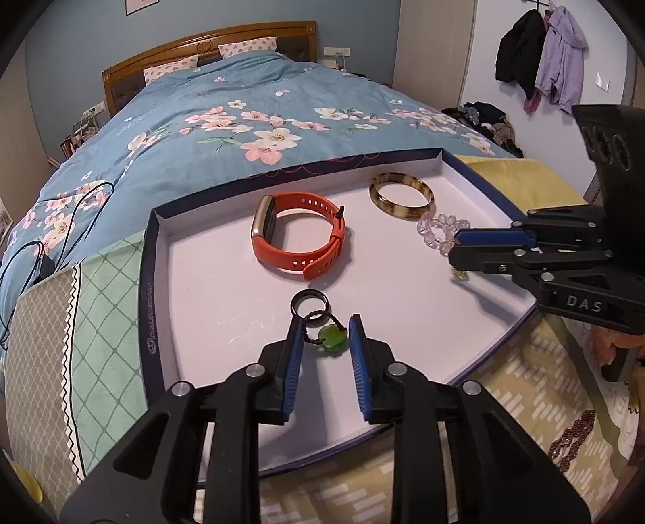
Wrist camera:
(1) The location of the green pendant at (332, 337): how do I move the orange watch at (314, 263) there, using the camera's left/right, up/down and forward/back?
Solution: 1.0 cm to the right, 3.9 cm down, 2.1 cm back
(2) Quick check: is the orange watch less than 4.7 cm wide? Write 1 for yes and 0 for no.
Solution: 0
